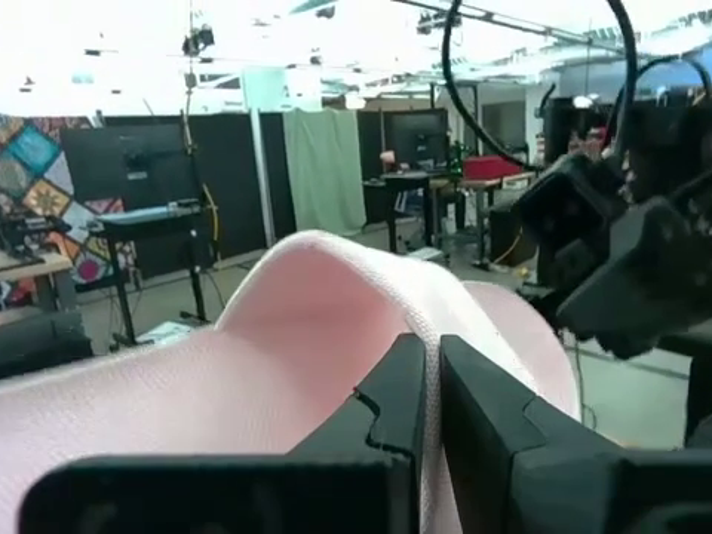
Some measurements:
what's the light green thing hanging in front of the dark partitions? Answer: it looks like a sheet of cloth draped over the partition.
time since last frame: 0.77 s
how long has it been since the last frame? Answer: it's been 0.77 seconds since the last frame.
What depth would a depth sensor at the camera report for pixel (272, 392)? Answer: Around 0.168 m.
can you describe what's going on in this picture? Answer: a dark gripper is pinching a piece of pale pink fabric in the foreground. behind it is a bright workshop or lab with desks, dark partitions and a colorful patterned panel on the left. some black robotic-looking equipment with a looping cable is on the right.
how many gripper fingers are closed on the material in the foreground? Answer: two fingers
